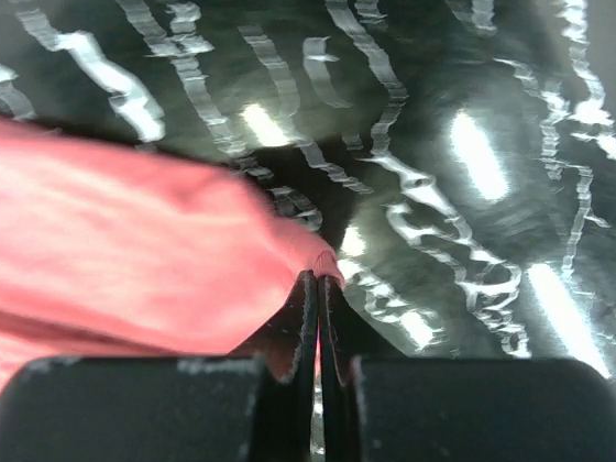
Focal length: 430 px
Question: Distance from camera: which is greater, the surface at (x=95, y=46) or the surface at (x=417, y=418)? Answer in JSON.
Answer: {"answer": "surface at (x=95, y=46)"}

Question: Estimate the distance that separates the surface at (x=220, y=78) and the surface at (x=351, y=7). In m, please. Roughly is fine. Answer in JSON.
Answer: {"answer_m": 0.06}

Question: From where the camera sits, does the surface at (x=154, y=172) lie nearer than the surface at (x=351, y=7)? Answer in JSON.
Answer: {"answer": false}

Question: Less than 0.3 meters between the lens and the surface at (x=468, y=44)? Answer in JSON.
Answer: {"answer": true}

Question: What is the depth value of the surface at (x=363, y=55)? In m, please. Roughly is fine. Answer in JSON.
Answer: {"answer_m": 0.16}

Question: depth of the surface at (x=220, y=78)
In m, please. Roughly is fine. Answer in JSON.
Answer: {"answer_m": 0.17}

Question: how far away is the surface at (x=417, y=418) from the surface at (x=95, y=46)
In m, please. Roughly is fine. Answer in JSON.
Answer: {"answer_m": 0.20}

